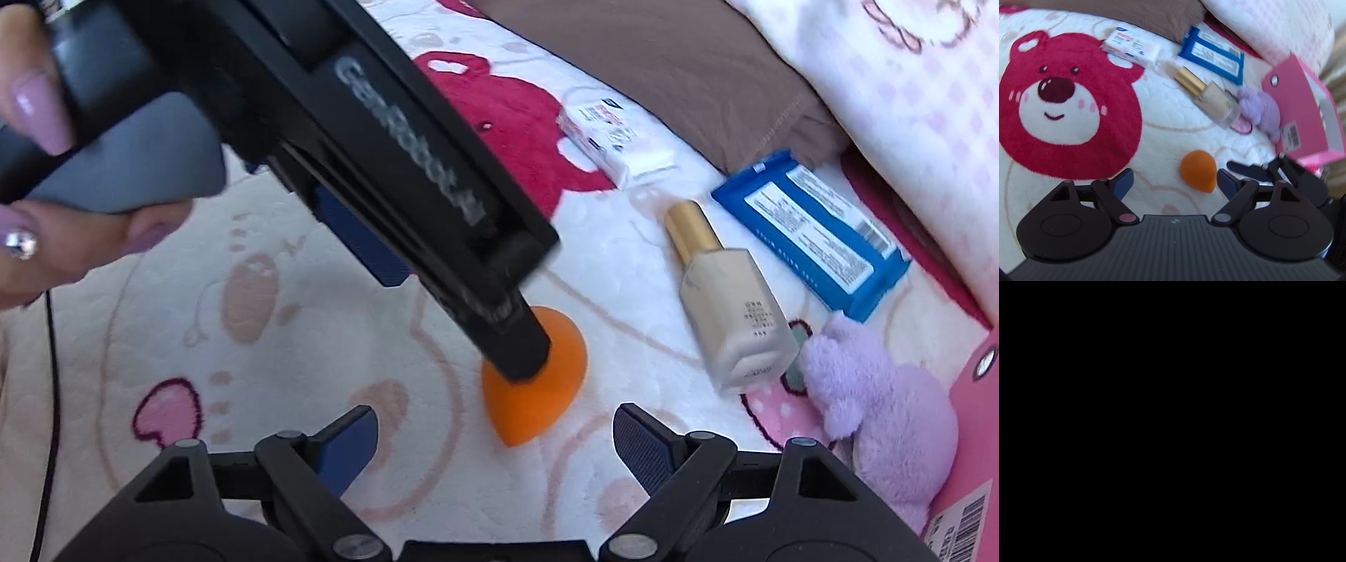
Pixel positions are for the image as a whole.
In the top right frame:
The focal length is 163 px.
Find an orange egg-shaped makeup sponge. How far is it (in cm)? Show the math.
Position in the image: (1199, 170)
Endpoints: (1198, 190), (1198, 149)
Size in pixels = 190 - 149 = 41 px
True size ~ 4.6 cm
Depth = focal length * true size / size in pixels = 163 * 4.6 / 41 = 18.3 cm
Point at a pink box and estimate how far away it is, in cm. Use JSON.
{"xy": [1302, 121], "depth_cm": 21.2}
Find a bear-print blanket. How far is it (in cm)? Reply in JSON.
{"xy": [1064, 104], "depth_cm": 15.4}
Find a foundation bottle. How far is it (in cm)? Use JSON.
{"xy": [1211, 96], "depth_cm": 21.4}
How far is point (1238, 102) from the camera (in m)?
0.259
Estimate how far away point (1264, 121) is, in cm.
24.1
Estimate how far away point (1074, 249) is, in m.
0.037
